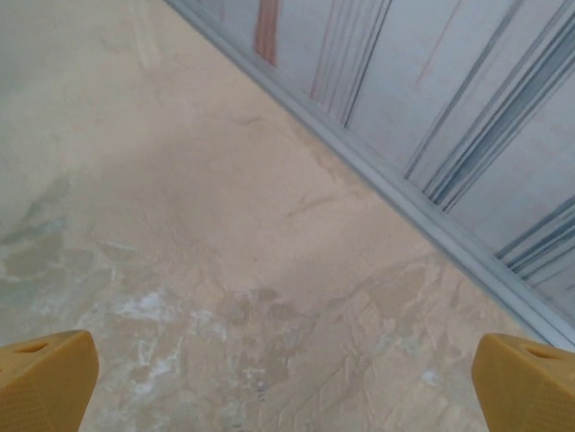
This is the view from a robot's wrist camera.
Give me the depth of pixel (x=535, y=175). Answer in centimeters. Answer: 23.8
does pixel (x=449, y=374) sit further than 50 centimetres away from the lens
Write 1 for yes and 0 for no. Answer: 0
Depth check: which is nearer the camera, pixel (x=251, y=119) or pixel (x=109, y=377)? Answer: pixel (x=109, y=377)
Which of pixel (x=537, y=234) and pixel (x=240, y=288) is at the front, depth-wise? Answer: pixel (x=240, y=288)
